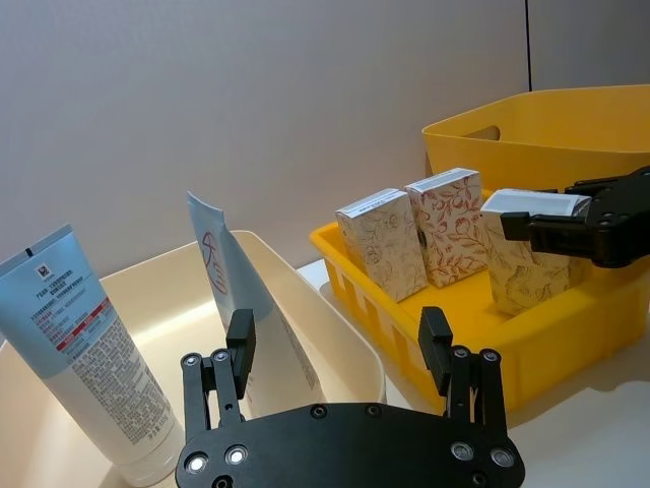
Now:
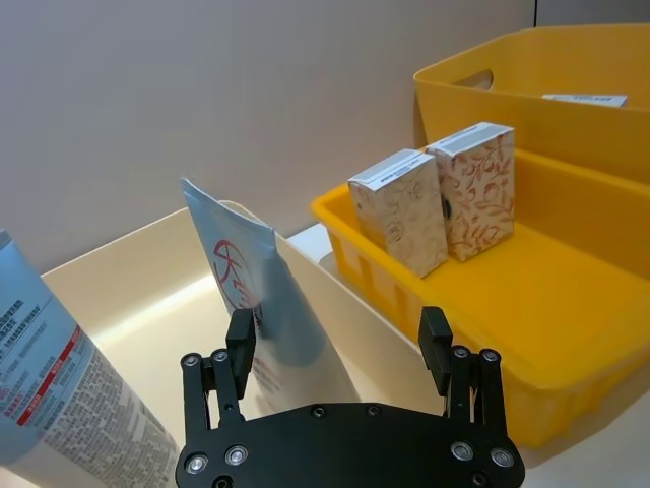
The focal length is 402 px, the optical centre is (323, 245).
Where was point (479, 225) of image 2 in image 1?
[454, 254]
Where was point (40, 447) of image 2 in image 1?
[68, 370]
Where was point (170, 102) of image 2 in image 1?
[205, 149]
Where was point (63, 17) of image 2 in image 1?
[132, 89]
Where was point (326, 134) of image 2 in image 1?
[335, 179]
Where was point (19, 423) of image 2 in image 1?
[57, 348]
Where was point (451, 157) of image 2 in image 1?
[421, 193]
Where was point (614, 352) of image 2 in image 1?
[508, 337]
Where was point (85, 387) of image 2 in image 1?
[106, 340]
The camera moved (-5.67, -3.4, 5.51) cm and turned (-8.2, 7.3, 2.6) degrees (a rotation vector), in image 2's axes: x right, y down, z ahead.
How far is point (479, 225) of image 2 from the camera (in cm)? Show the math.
In image 1: (454, 254)
Lens distortion: small
Corrected for the turn = (454, 254) rotated by (8.2, -7.3, -2.6) degrees = (399, 192)
Disparity in x = 399 - 479 = -80 px
Pixels from centre = 399 - 323 = 76 px
Depth = (focal length * move right - pixels from centre * move ahead) / disparity = (402 * (-5.67) - 76 * 5.51) / (-80) = (-2279.34 - 418.76) / (-80) = -2698.1 / (-80) = 33.7 cm
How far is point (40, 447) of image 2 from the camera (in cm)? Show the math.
In image 1: (68, 370)
Lens distortion: small
Corrected for the turn = (68, 370) rotated by (8.2, -7.3, -2.6) degrees = (6, 331)
Disparity in y = 331 - 447 = -116 px
Pixels from centre = 331 - 245 = 86 px
Depth = (focal length * move down - pixels from centre * move ahead) / disparity = (402 * (-3.4) - 86 * 5.51) / (-116) = (-1366.8 - 473.86) / (-116) = -1840.66 / (-116) = 15.9 cm
